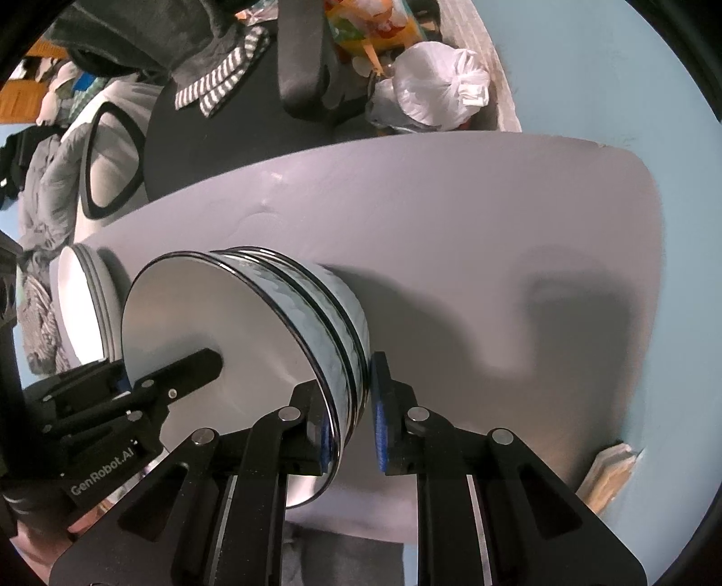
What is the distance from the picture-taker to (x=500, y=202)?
0.13 metres

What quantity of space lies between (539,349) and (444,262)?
0.276ft

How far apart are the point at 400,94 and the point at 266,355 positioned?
0.54m

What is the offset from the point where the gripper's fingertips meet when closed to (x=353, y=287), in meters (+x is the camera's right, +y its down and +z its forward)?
(0.001, -0.040, 0.038)

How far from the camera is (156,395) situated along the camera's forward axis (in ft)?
0.29

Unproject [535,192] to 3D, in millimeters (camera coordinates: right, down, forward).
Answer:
(105, -57, 125)

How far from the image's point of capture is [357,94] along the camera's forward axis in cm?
59.3

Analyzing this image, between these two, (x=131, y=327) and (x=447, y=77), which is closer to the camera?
(x=131, y=327)

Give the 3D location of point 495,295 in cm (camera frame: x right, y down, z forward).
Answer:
(8.3, 0.1, 14.5)

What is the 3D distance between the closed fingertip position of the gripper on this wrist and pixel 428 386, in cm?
6.8

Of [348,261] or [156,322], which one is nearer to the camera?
[156,322]

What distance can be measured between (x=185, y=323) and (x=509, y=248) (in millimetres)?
177

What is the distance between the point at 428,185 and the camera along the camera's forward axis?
0.14 m

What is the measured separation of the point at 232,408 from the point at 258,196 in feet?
0.44

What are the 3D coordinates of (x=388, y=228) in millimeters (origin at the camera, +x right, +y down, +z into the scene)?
(22, -36, 154)

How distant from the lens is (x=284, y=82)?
0.663 ft

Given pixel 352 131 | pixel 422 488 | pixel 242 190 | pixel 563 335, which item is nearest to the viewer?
pixel 422 488

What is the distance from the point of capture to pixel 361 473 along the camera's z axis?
202mm

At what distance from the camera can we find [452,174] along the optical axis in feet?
0.45

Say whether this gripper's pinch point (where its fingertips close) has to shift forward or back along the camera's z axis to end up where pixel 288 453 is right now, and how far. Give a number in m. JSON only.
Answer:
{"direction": "back", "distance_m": 0.064}

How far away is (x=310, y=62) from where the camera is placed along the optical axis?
0.625 ft

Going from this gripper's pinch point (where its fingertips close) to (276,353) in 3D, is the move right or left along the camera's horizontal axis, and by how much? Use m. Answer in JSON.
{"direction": "left", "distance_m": 0.039}

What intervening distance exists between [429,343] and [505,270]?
2.48 inches

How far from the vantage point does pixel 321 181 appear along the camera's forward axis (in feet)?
0.52

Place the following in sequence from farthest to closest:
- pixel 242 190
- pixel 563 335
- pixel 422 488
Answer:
pixel 242 190, pixel 563 335, pixel 422 488

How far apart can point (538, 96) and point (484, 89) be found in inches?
5.50
